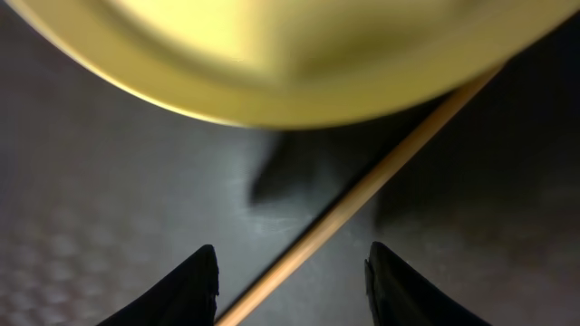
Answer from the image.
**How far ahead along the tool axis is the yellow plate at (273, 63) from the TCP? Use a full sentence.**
To be level with the yellow plate, the gripper must still advance 2.7 cm.

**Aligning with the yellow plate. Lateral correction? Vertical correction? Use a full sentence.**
Relative to where the gripper currently aims, the yellow plate lies 0.5 cm left and 6.0 cm up.

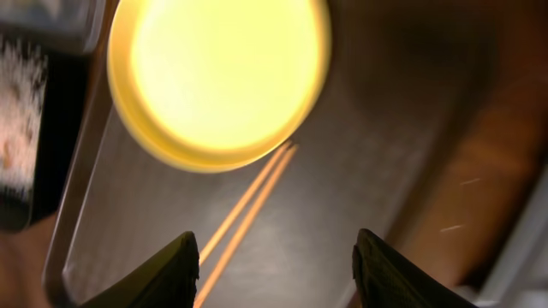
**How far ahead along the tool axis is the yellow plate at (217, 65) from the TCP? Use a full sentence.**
To be level with the yellow plate, the gripper must still advance 17.7 cm.

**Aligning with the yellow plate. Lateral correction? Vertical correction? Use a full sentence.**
Relative to where the gripper currently aims, the yellow plate lies 4.7 cm left and 4.0 cm up.

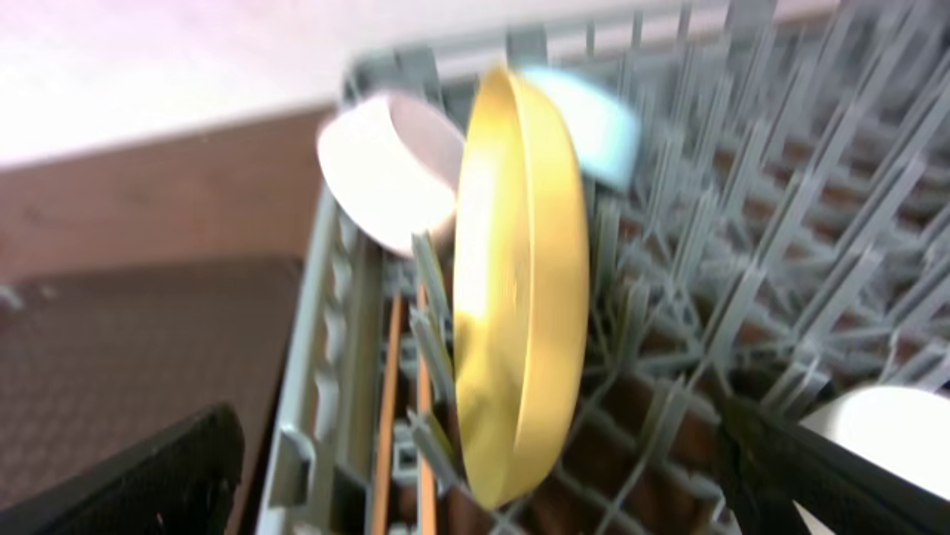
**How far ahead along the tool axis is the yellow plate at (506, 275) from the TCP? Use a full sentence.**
To be level with the yellow plate, the gripper must still advance 16.8 cm.

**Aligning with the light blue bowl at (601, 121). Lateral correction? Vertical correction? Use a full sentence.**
Relative to where the gripper currently aims, the light blue bowl lies 7.9 cm right and 2.9 cm up.

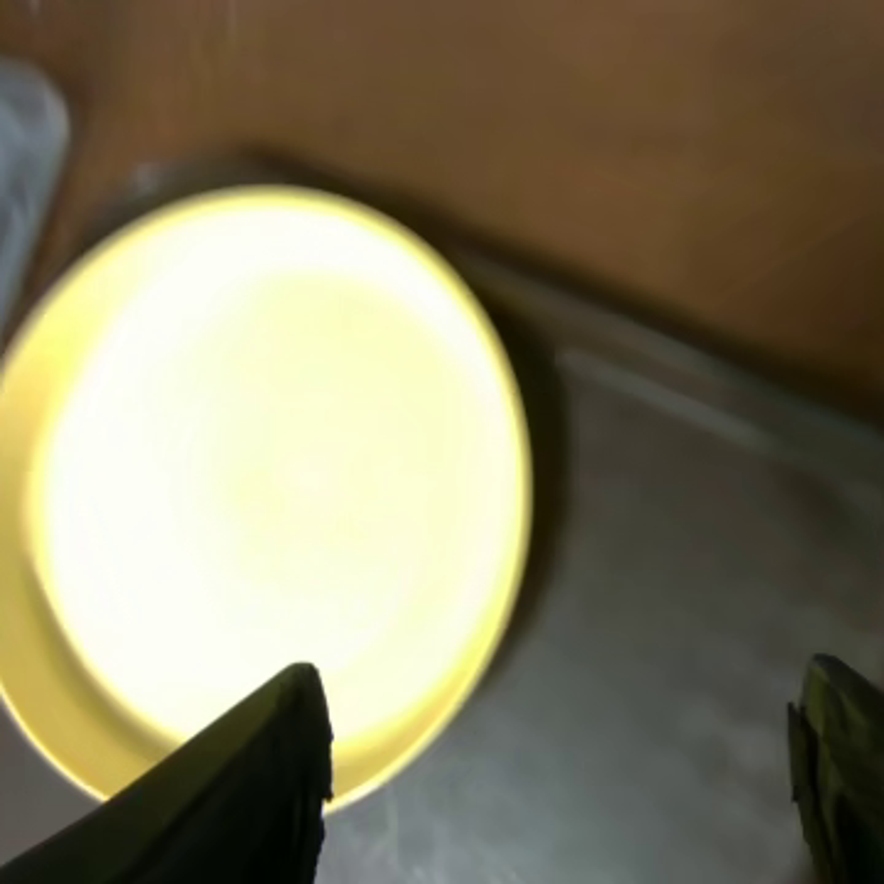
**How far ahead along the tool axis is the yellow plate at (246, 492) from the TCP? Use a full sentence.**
To be level with the yellow plate, the gripper must still advance 14.9 cm.

